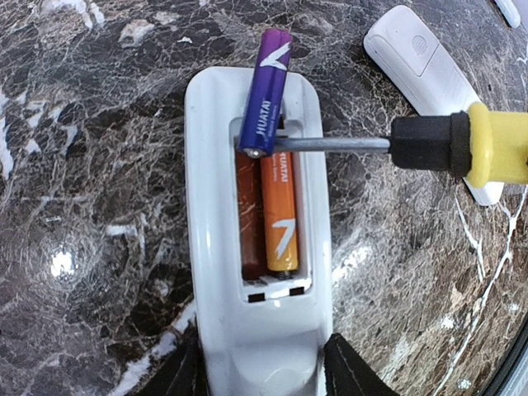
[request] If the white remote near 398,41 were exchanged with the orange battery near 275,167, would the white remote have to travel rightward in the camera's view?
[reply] no
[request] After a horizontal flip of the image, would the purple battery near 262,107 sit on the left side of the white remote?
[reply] no
